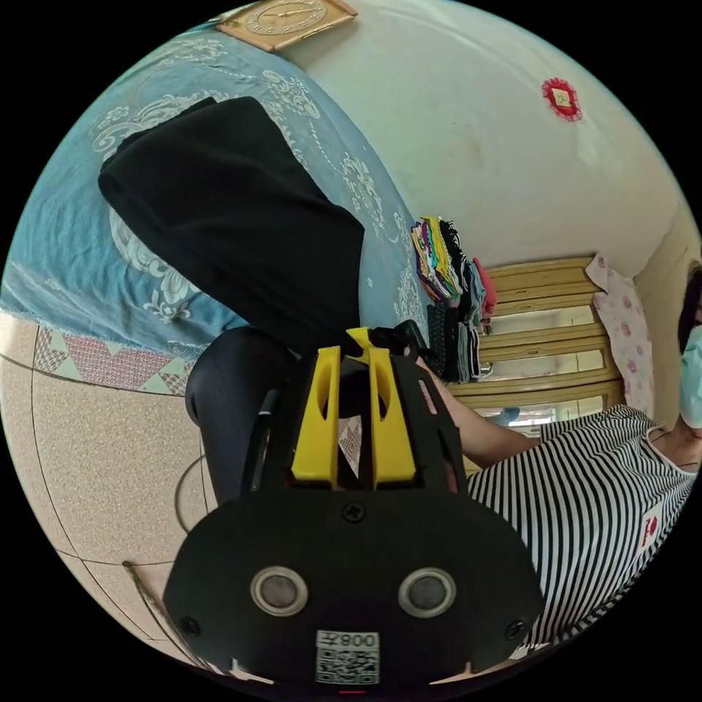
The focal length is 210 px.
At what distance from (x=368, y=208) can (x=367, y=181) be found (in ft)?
0.924

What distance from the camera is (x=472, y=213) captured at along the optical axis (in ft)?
5.527

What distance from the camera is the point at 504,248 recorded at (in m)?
2.069

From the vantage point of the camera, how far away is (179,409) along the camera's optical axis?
1.033m

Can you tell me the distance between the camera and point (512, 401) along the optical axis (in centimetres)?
255.9

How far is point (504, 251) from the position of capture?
2.135 m

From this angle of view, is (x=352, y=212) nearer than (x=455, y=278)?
Yes

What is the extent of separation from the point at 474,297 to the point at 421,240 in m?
0.744

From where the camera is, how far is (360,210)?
86.5 centimetres

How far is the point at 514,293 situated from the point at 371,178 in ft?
8.356

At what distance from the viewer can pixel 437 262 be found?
1.502 metres

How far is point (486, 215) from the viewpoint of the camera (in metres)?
1.656

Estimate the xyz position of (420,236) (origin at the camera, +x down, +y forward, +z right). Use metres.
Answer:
(-1.098, 1.608, 0.595)

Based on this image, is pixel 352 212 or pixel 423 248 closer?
pixel 352 212

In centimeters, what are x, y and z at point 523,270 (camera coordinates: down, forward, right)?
(-130.5, 225.7, 247.2)

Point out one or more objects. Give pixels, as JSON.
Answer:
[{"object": "black pants", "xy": [235, 220]}]

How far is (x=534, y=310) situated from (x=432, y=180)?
2.195m
